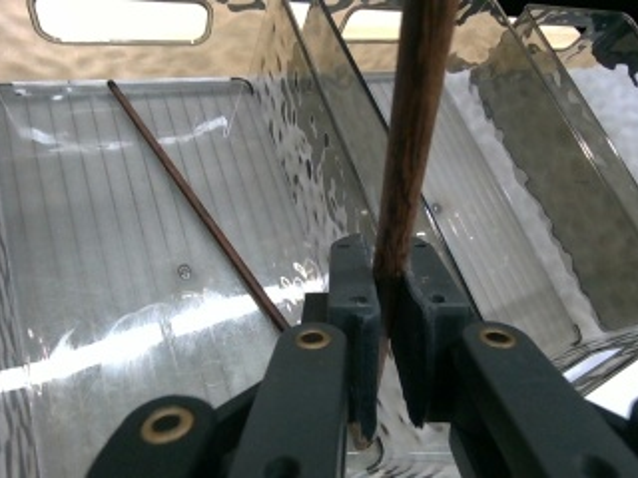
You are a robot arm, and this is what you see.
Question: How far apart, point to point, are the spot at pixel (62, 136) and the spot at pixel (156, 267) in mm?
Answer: 90 mm.

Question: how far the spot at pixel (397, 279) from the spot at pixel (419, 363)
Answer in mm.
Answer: 19 mm.

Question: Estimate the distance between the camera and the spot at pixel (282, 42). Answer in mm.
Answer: 248 mm.

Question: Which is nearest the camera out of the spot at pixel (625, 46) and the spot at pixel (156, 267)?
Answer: The spot at pixel (156, 267).

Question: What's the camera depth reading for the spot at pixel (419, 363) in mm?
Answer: 80 mm.

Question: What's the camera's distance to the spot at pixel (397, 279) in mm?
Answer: 91 mm.

